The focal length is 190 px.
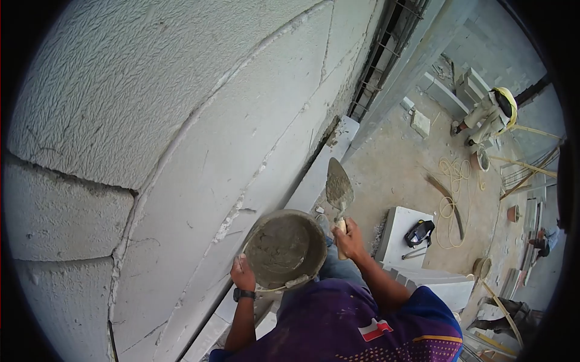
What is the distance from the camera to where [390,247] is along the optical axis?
3.707ft

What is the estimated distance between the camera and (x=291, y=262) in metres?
0.66

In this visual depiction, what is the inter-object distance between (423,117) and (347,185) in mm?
1563

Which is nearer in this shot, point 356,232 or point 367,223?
point 356,232

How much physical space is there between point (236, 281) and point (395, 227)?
1.11 meters

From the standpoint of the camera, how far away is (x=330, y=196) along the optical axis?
58.3cm

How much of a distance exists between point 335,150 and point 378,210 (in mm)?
820

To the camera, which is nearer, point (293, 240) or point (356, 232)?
point (356, 232)

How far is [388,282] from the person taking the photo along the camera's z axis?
0.37 meters

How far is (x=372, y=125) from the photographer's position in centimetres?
56.1

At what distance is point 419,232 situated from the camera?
108.8cm

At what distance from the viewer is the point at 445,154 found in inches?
55.41

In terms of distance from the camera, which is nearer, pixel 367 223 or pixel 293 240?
pixel 293 240

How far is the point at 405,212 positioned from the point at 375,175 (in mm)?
408

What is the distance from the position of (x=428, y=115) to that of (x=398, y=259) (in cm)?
151.0

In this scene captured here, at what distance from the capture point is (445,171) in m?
1.37

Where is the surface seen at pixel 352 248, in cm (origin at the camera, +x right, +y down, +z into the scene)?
(16.8, 17.3, 46.3)

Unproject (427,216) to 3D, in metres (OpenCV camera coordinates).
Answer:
(1.055, 0.248, 1.129)

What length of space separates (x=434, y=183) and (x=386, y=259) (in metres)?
0.92

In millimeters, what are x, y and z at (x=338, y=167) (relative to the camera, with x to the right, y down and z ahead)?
(147, -51, 557)

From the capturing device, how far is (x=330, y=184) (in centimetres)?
57.6

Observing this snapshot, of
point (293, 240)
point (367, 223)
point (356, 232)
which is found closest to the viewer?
point (356, 232)

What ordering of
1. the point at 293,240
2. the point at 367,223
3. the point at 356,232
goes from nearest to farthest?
the point at 356,232
the point at 293,240
the point at 367,223
